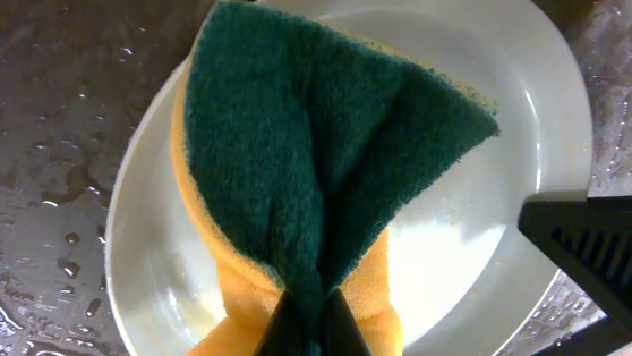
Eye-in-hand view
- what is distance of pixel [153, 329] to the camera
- 13.8 centimeters
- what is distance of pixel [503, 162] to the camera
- 16.4 centimeters
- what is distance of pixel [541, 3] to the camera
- 14.3 centimeters
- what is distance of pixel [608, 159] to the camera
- 18.7 centimeters
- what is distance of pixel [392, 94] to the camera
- 9.1 centimeters
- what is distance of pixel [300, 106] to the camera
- 9.0 centimeters
